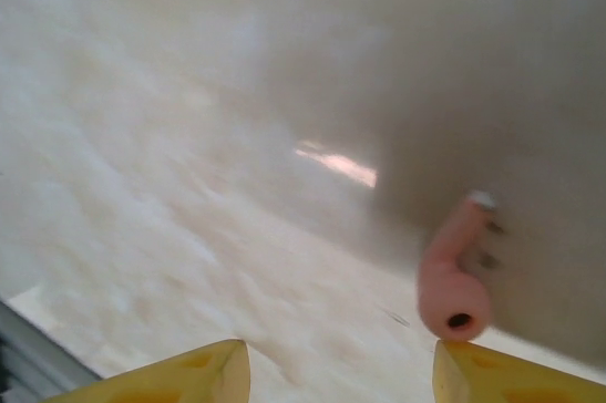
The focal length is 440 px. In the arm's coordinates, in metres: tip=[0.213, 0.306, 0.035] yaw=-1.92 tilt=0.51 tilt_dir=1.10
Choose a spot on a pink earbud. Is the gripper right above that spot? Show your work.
Pink earbud: at (453, 299)
Spot straight below the gripper: (387, 300)
Offset right in the image ≈ 0.019 m
Offset up in the image ≈ 0.012 m
Image right, in the arm's axes = (cos(yaw), sin(yaw)) = (cos(-1.92), sin(-1.92)) = (-0.342, -0.940)
Image up, in the arm's axes = (-sin(yaw), cos(yaw)) = (0.940, -0.342)
Move = offset right · image right + offset up · image up = 0.019 · (-0.342, -0.940) + 0.012 · (0.940, -0.342) = (0.005, -0.022) m
Target = tip + move = (0.213, 0.306) + (0.005, -0.022) = (0.218, 0.284) m
Length of the move = √(0.005² + (-0.022)²) = 0.023 m
Lined up (within 0.02 m)? 0.023 ≥ 0.02, so no
